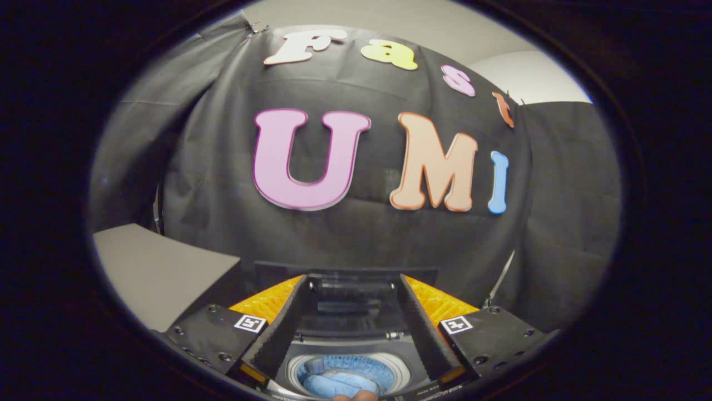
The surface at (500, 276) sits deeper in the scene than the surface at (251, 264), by 20.4 centimeters.
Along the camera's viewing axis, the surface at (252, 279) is 43.6 centimeters out.
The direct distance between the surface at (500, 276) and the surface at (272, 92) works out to 124.2 centimeters.
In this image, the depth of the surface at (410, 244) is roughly 49.7 centimeters.
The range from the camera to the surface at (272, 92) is 36.6 centimeters.
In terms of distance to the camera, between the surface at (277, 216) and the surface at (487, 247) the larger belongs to the surface at (487, 247).
